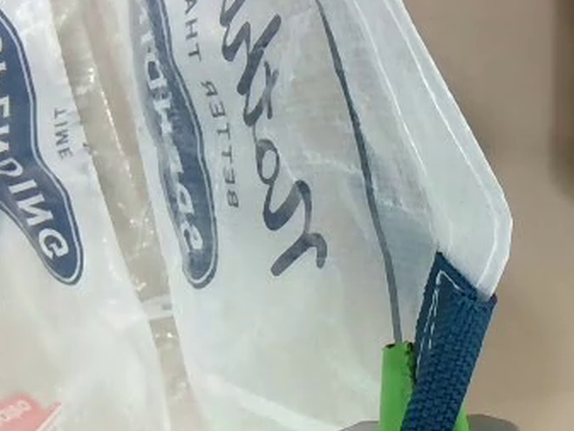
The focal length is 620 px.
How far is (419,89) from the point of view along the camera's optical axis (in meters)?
0.117

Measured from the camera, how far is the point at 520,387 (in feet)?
1.052

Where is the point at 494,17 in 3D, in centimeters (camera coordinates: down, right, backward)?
(-10.1, 10.4, -29.3)

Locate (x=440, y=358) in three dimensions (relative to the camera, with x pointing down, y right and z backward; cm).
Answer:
(2.6, 2.8, -10.9)

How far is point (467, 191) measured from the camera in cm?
11.5

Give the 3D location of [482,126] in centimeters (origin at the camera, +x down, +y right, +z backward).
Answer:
(-4.6, 9.9, -30.3)

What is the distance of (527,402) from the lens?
1.054 ft

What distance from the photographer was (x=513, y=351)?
1.044ft

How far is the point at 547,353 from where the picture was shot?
1.033 feet

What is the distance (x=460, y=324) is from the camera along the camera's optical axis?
109 mm

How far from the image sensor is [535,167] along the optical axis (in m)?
0.301

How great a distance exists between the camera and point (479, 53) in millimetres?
297

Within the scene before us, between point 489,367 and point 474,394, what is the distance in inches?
0.73
